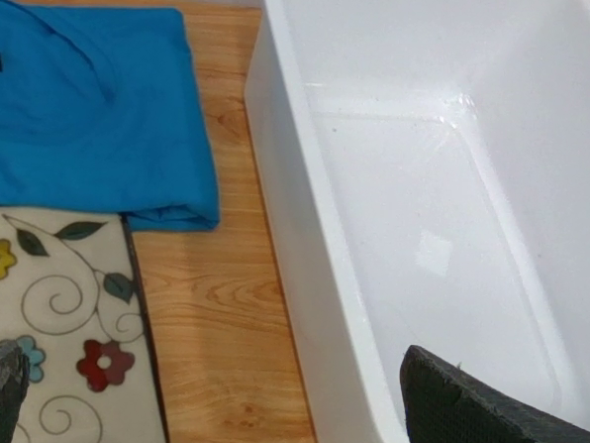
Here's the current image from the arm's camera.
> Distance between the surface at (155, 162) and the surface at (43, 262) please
13 centimetres
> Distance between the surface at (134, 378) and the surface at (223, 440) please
8 centimetres
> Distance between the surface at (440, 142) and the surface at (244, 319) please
30 centimetres
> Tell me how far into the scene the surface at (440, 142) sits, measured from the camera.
67 centimetres
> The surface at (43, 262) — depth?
46 centimetres
